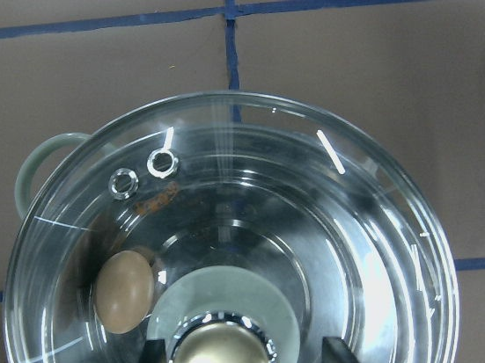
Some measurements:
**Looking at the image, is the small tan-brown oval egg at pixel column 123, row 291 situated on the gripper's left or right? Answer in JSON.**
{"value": "left"}

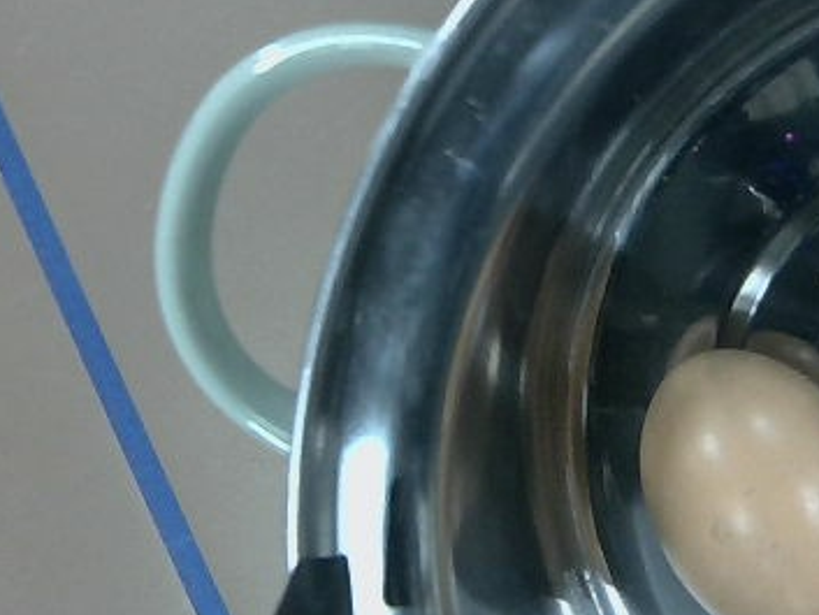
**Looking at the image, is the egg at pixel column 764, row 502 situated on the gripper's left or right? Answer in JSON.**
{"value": "right"}

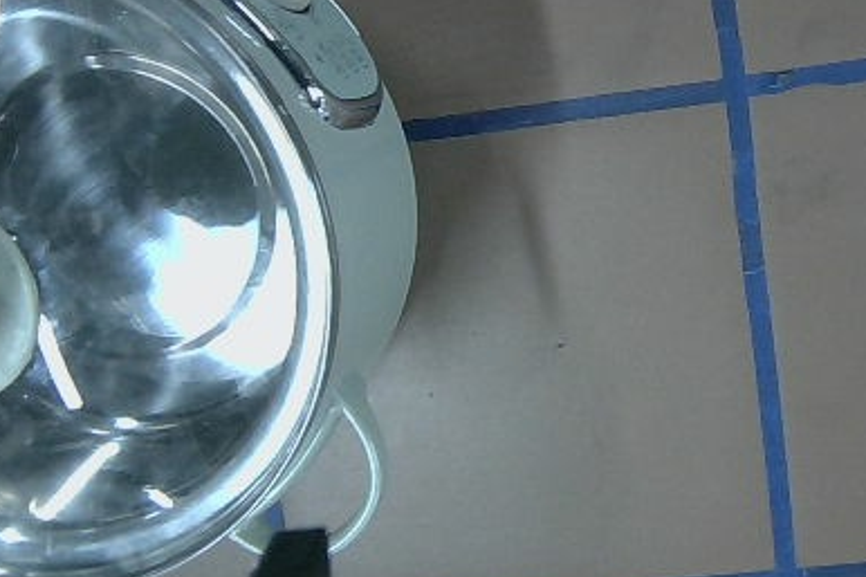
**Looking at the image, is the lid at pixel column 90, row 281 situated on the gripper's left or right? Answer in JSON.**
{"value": "left"}

